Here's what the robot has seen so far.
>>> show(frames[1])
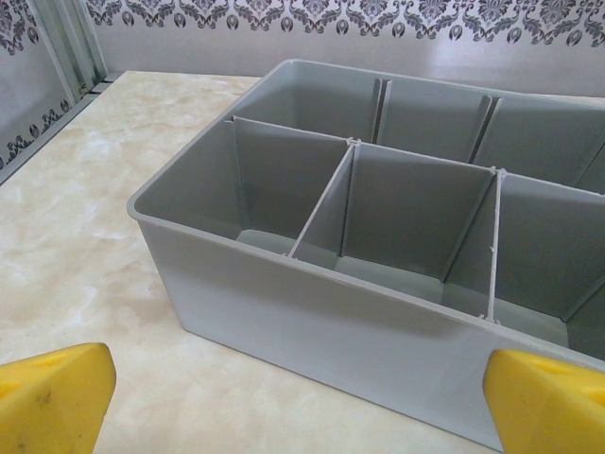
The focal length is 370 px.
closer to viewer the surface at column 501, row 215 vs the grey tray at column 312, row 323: The grey tray at column 312, row 323
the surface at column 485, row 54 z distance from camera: 400 millimeters
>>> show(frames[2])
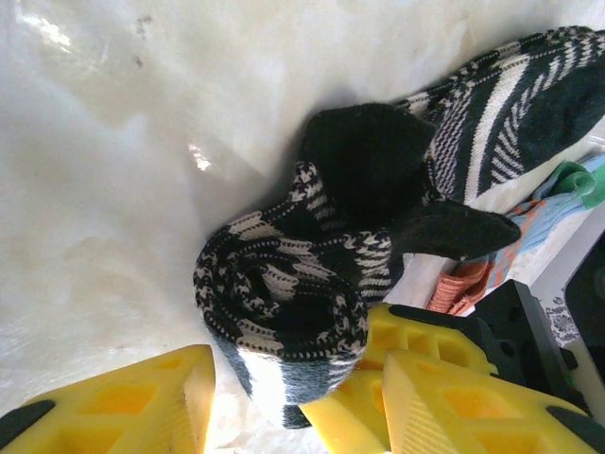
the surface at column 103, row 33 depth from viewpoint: 61 millimeters
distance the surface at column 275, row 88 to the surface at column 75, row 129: 44 millimeters
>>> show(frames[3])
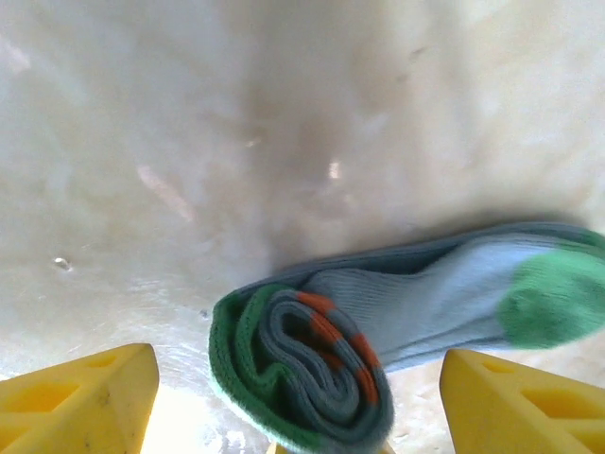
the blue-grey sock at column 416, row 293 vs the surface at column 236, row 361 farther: The blue-grey sock at column 416, row 293
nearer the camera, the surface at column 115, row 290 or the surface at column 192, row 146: The surface at column 192, row 146
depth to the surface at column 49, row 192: 87 millimeters
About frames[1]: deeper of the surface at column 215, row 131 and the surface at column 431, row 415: The surface at column 215, row 131
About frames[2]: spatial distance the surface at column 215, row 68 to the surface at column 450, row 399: 81 millimeters
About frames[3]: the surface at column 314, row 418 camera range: 96 millimeters
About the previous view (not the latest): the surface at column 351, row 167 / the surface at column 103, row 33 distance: 66 millimeters
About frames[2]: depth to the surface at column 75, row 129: 65 millimeters
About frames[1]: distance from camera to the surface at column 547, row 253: 167 millimeters
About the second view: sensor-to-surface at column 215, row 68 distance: 76 millimeters
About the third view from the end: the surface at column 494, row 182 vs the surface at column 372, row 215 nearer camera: The surface at column 494, row 182
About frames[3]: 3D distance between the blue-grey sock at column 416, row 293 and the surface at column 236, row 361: 75 millimeters
